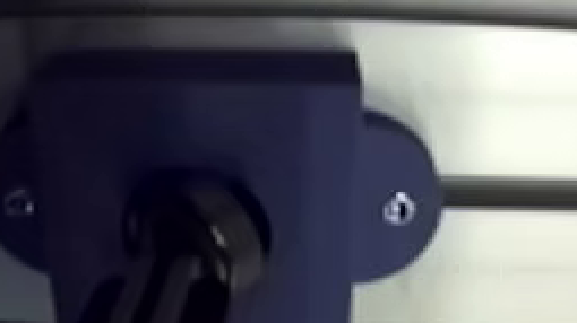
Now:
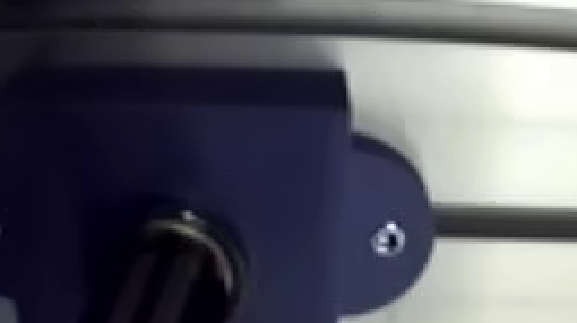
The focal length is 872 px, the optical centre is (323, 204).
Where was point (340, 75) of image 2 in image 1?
[352, 56]
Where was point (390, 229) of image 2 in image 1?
[400, 199]
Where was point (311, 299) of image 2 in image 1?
[325, 270]
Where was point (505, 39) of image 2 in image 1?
[505, 20]
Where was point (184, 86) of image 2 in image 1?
[206, 67]
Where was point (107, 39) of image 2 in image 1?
[133, 25]
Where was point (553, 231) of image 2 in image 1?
[554, 201]
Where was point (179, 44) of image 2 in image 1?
[201, 28]
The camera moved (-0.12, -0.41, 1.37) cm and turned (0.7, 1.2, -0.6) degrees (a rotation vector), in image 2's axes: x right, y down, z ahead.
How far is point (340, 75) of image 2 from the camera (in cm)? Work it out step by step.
Match in image 1: (352, 56)
Lens distortion: small
Without the rotation = (352, 56) rotated by (-0.7, -1.2, 0.6) degrees = (335, 67)
Parallax in y = 67 - 75 = -8 px, too small to triangulate
Depth by eye ≈ 18.7 cm
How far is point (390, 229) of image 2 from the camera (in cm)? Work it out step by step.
Match in image 1: (400, 199)
Lens distortion: small
Without the rotation = (400, 199) rotated by (-0.7, -1.2, 0.6) degrees = (382, 210)
Parallax in y = 210 - 229 = -19 px
Pixels from centre = 210 - 204 = 6 px
Depth = (focal length × move down - pixels from centre × move ahead) / parallax = (872 × (-0.41) - 6 × 1.37) / (-19) = (-357.52 - 8.22) / (-19) = -365.74 / (-19) = 19.2 cm
